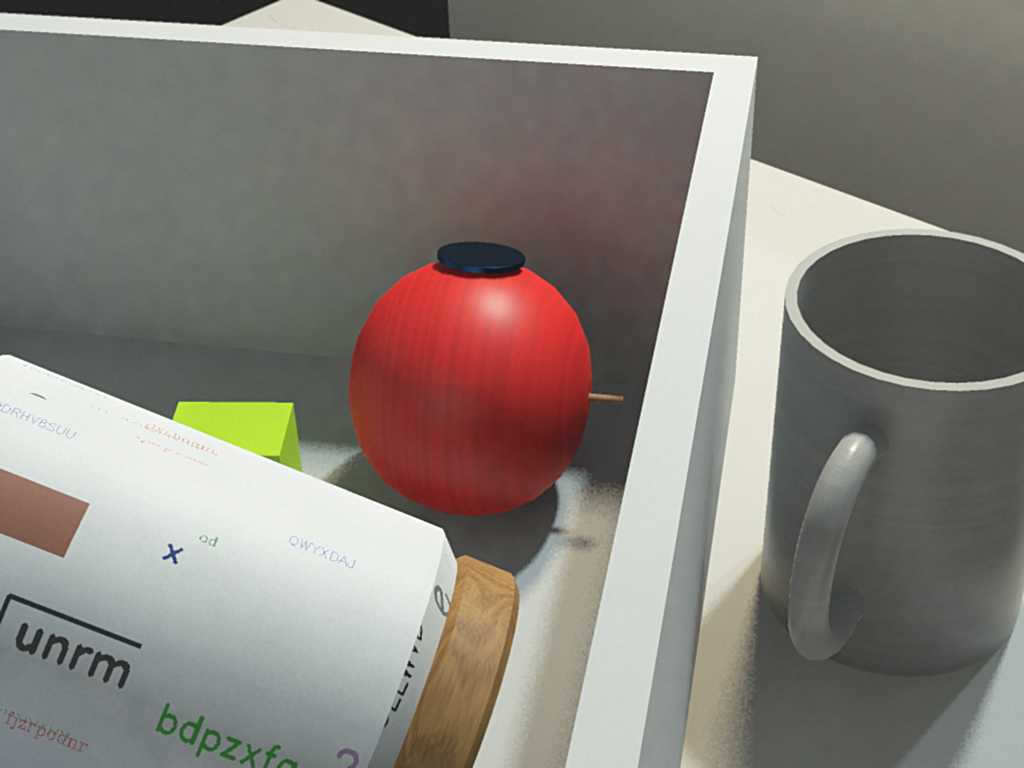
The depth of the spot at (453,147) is 0.504 meters.
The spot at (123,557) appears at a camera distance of 0.310 meters.
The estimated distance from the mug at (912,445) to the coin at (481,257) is 0.140 meters.
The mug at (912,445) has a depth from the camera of 0.393 meters.
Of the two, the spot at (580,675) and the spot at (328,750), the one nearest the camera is the spot at (328,750).
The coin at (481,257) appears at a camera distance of 0.468 meters.
